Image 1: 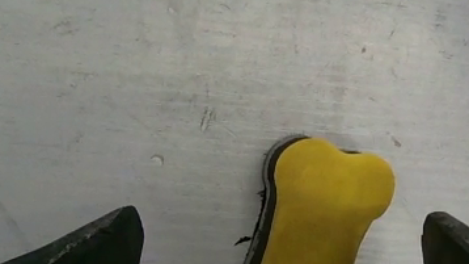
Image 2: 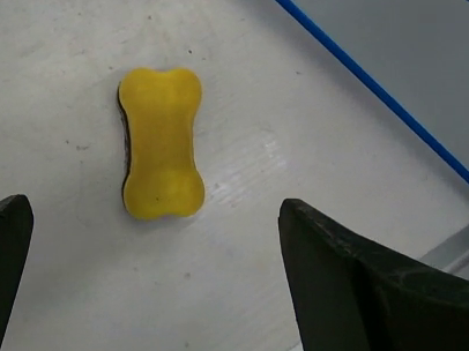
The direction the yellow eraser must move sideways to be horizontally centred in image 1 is left.
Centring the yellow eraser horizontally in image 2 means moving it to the right.
